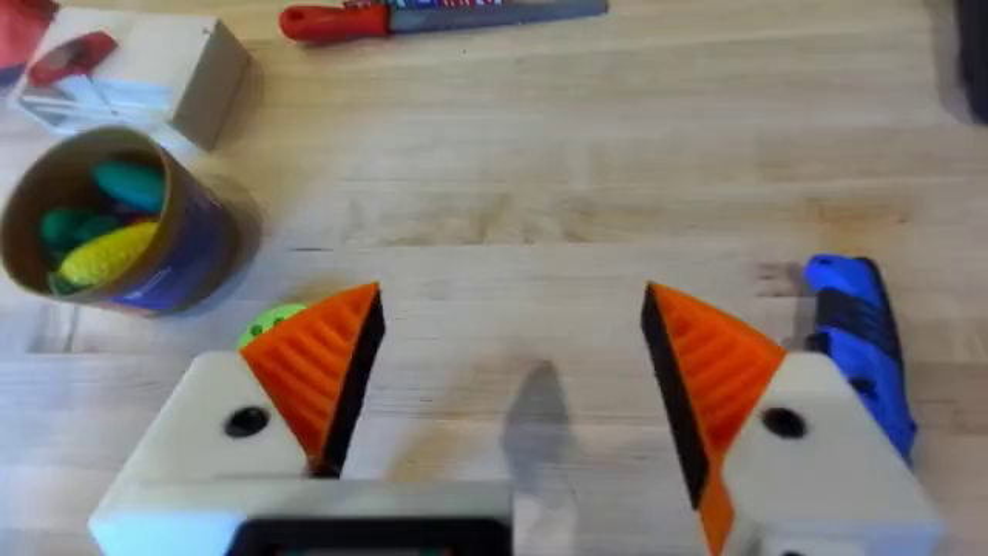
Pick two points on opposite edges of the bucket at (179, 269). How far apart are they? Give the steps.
Physical size ≈ 13.7 cm
Opposite edges: (105, 307), (135, 132)
Size in pixels = √((135 − 105)² + (307 − 132)²) = 178 px
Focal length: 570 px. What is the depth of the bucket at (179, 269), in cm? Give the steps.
Depth = focal length × physical size ÷ size in pixels = 570 × 13.7 ÷ 178 = 43.9 cm
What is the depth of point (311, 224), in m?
0.487
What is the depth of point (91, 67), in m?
0.517
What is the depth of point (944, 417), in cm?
36.2
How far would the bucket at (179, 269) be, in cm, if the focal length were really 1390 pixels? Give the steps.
Depth = focal length × physical size ÷ size in pixels = 1390 × 13.7 ÷ 178 = 107.0 cm
